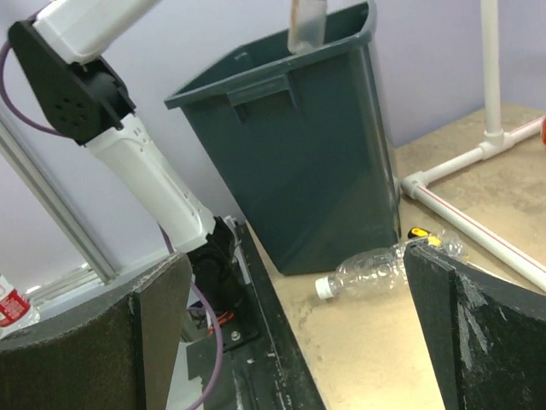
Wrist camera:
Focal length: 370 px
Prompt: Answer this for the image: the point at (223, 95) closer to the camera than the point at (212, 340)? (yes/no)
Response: yes

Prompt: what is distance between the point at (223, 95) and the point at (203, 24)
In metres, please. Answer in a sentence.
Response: I'd say 0.347 m.

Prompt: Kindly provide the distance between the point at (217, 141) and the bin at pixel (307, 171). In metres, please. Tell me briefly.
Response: Best guess: 0.126 m.

